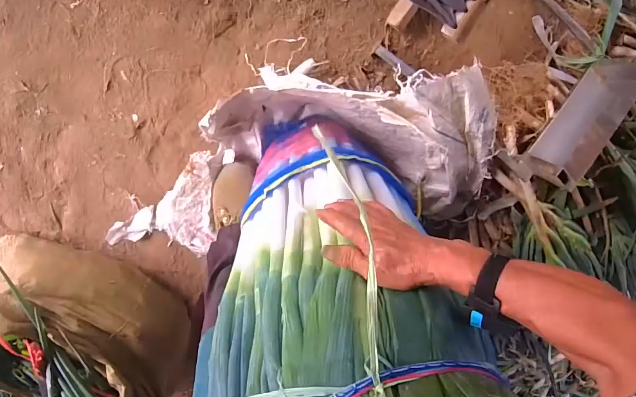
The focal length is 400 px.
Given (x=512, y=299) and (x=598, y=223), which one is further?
(x=598, y=223)

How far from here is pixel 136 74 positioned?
0.706 meters

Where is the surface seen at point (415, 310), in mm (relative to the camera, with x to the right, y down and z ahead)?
(103, 116, 393)

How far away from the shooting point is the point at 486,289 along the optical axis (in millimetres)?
345

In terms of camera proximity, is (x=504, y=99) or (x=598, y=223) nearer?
(x=504, y=99)

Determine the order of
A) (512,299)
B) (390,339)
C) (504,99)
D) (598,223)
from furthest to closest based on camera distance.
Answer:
(598,223) > (504,99) > (390,339) > (512,299)

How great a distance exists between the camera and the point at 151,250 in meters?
0.909

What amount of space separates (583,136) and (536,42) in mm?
241

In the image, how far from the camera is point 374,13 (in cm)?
70.2

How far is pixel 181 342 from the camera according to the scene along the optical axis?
982 mm

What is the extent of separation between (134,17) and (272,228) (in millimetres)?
484

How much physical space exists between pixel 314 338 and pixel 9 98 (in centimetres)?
80.1

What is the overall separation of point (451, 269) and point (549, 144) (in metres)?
0.520

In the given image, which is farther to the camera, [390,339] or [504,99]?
[504,99]

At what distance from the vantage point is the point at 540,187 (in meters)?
0.832

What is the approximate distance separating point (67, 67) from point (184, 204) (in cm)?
40.1

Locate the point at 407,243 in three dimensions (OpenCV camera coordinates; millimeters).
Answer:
(95, 47, 410)

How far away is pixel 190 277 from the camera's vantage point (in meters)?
0.950

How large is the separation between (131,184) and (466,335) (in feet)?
2.418

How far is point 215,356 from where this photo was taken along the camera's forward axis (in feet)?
1.478

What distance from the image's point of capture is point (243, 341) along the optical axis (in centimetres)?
44.4

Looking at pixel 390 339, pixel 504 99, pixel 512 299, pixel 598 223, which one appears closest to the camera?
pixel 512 299

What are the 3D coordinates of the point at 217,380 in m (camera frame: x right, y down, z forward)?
(-0.115, 0.211, 0.415)
